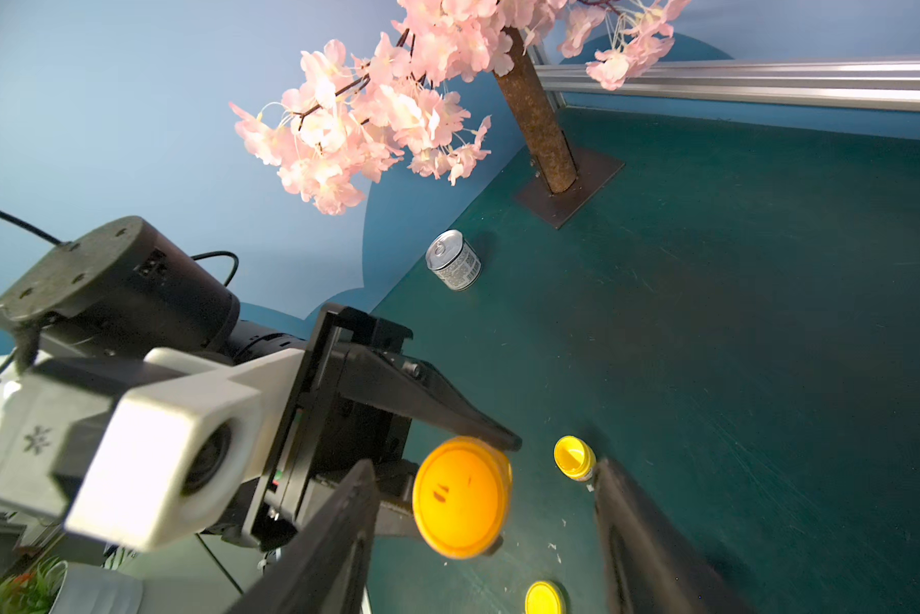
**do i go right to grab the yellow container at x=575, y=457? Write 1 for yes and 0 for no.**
1

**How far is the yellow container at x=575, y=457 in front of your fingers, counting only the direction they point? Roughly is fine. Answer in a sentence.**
The forward distance from the fingertips along the tool axis to the yellow container at x=575, y=457 is 7 inches.

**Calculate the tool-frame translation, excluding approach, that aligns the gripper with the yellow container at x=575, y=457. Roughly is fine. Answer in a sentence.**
Aligning the claw with the yellow container at x=575, y=457 in the gripper's own frame takes 4 inches to the right and 8 inches down.

